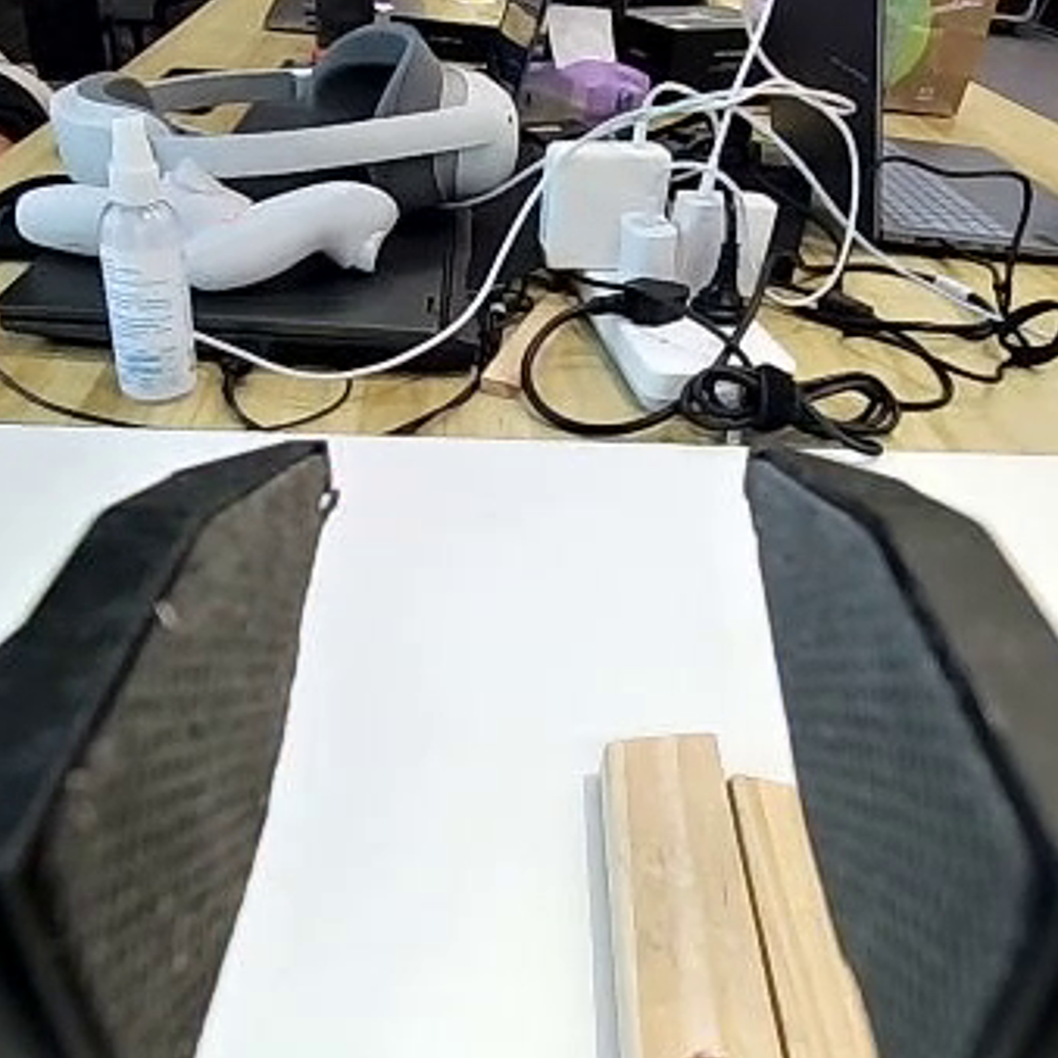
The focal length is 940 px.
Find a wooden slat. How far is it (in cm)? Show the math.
Location: (694, 1012)
Edges: (616, 960), (760, 949)
Size in the image = √((760 - 616)² + (960 - 949)²) = 144 px
Physical size ≈ 3.5 cm
Depth = focal length · physical size / size in the image = 940 · 3.5 / 144 = 22.8 cm
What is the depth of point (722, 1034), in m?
0.216
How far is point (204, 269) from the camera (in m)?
0.504
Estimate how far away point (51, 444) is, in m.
0.423
